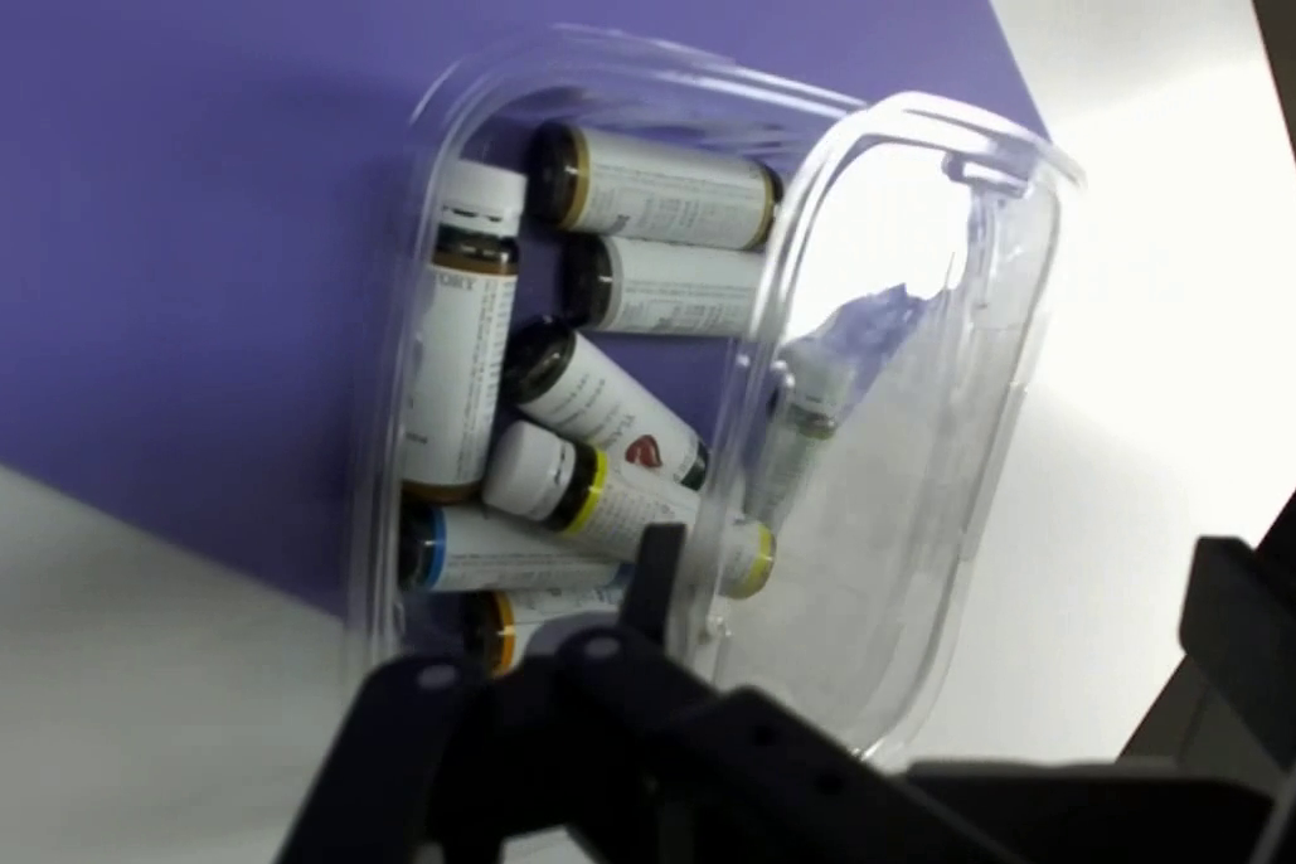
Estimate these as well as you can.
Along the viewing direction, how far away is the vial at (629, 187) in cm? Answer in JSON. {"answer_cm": 21.6}
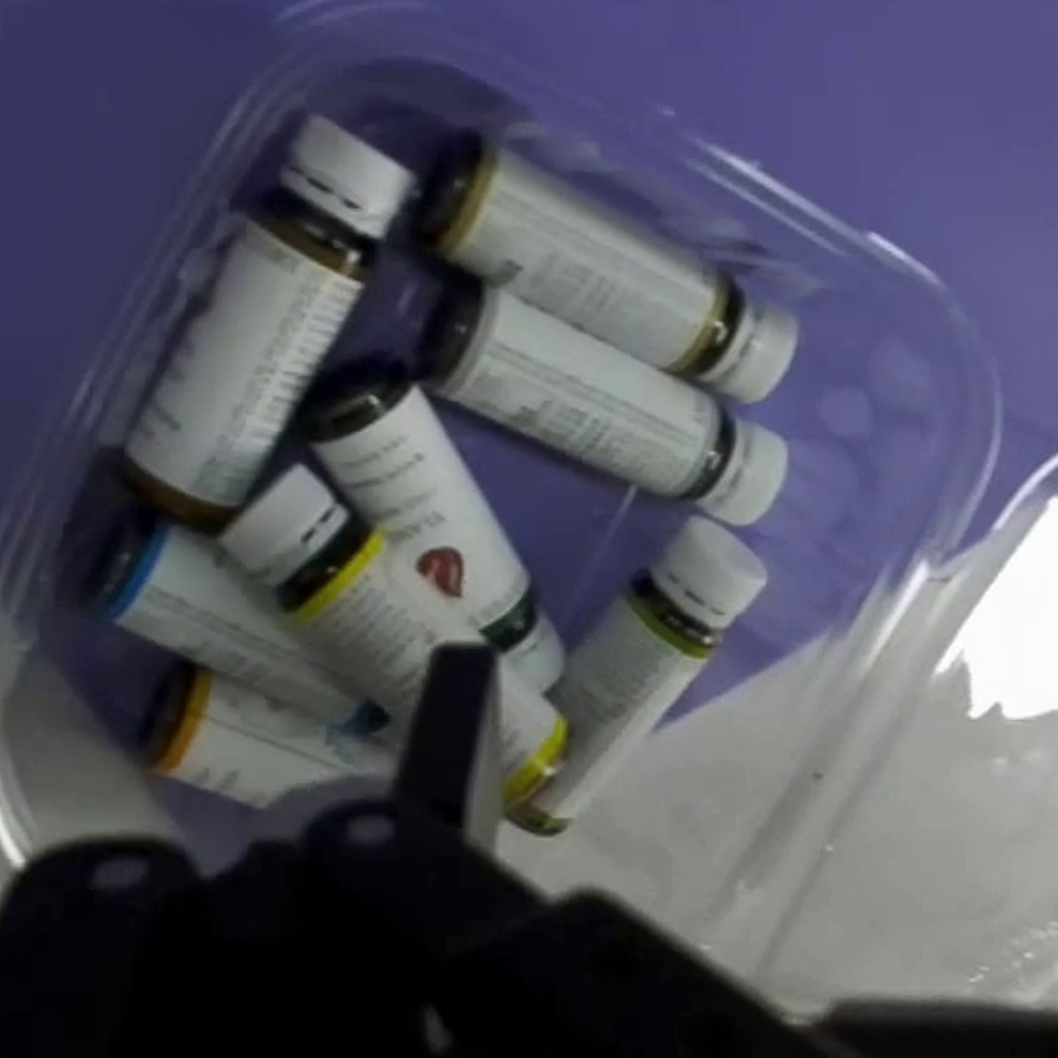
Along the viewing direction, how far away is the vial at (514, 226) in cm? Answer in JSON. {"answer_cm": 25.8}
